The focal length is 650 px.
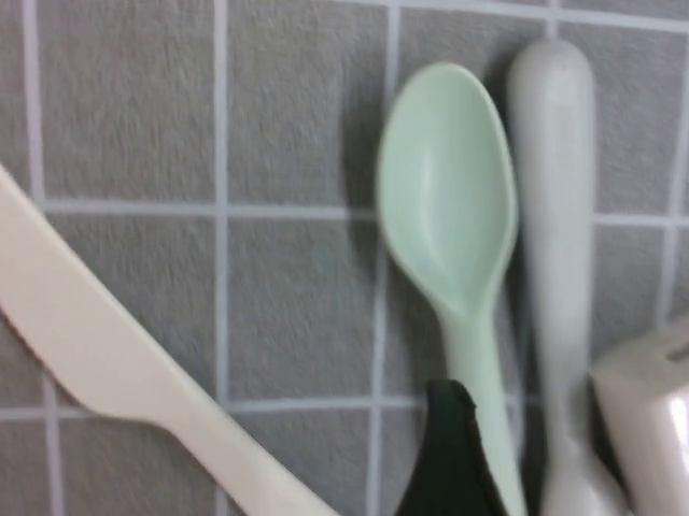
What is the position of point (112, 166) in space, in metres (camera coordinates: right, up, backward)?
(-0.054, 0.024, -0.156)

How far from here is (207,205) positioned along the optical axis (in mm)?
163

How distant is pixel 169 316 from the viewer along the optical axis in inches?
6.56

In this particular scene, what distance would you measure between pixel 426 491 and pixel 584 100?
119 millimetres

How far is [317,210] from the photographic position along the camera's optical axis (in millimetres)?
168

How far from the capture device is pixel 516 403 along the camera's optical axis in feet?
0.62

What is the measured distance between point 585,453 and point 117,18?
0.16 meters

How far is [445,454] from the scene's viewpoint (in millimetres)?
86

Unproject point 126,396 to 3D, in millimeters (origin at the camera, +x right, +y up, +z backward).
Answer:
(-53, -32, -162)

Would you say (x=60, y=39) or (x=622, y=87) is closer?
(x=60, y=39)

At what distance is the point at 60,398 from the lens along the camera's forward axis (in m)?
0.16

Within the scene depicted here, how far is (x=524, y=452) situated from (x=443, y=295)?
0.218 ft

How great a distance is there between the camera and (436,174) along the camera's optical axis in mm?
158

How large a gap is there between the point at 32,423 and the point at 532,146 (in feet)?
0.47

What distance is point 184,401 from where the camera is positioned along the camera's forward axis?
164mm

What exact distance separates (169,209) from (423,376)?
0.08m

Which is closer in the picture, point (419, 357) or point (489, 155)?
point (489, 155)

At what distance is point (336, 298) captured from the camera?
0.575 ft

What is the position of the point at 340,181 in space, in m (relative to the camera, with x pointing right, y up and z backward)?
(0.000, 0.022, -0.167)

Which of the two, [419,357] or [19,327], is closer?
[19,327]
